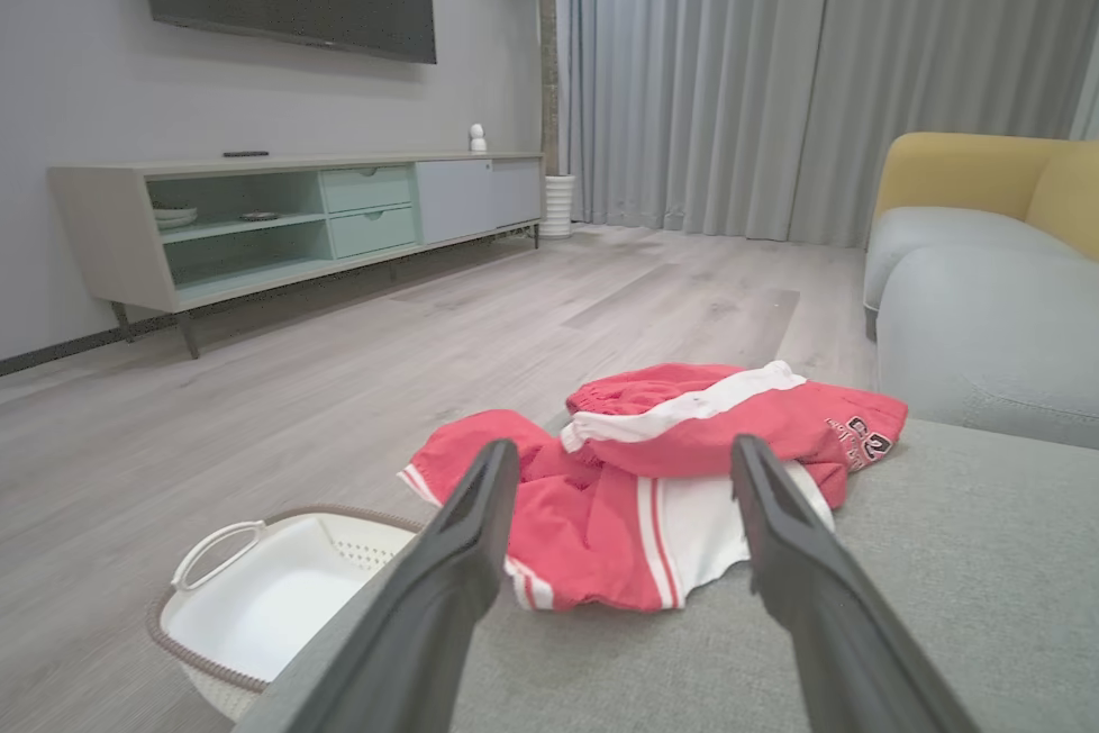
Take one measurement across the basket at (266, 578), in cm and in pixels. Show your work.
Physical size ~ 23.8 cm
Edges: (182, 667), (337, 506)
Size in the image = sqrt((337 - 182)**2 + (667 - 506)**2) = 223 px
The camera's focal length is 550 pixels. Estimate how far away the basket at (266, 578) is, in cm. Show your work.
Distance from the camera = focal length * physical size / size in the image = 550 * 23.8 / 223 = 58.7 cm
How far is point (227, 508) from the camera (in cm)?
94.8
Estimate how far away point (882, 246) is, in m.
1.907
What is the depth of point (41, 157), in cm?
136.3
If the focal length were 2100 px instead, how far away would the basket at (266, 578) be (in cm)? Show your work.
Distance from the camera = focal length * physical size / size in the image = 2100 * 23.8 / 223 = 224.1 cm
